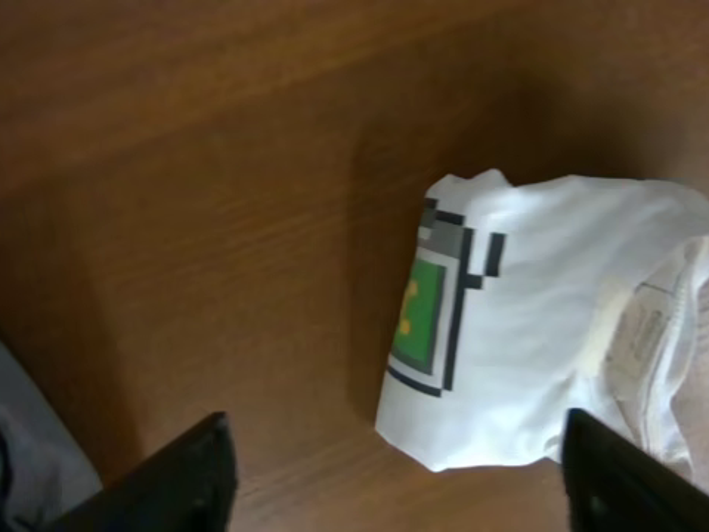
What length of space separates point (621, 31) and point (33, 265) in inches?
17.19

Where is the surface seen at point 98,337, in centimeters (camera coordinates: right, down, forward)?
(-17.4, 4.9, 34.5)

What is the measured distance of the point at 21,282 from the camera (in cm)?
34.3

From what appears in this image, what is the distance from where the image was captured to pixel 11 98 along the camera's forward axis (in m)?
0.34

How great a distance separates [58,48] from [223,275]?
18.2cm

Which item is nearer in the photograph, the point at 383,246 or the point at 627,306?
the point at 627,306

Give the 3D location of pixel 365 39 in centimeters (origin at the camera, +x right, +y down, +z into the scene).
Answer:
(0.8, -15.4, 32.6)

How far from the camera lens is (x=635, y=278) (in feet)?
0.89

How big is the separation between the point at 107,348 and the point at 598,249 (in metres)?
0.33

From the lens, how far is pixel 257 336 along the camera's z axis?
0.34 metres

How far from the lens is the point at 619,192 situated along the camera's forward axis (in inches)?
10.77

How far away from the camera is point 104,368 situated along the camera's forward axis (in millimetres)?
346

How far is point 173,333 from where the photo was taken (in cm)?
34.3

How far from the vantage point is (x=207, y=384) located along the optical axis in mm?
345

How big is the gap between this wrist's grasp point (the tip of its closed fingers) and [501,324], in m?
0.20

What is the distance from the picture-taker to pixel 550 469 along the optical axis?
0.34 meters

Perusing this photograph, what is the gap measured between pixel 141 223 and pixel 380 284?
0.548 feet

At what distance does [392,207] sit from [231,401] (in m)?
0.18

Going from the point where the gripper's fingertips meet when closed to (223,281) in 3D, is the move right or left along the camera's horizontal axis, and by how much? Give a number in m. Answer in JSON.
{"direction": "left", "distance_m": 0.097}

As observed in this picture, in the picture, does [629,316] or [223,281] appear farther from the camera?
[223,281]

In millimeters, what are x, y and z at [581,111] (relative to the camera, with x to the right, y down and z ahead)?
(161, -110, 326)

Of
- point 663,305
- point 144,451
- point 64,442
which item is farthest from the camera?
point 144,451

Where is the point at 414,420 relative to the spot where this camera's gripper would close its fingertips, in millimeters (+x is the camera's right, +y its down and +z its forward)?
(29, 62, 200)

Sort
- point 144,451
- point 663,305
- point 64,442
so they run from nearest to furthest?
point 663,305 → point 64,442 → point 144,451

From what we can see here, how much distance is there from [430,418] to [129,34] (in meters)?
0.32

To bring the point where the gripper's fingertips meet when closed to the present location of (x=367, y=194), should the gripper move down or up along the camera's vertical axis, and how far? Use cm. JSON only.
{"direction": "up", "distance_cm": 8.3}

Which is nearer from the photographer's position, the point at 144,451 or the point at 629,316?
the point at 629,316
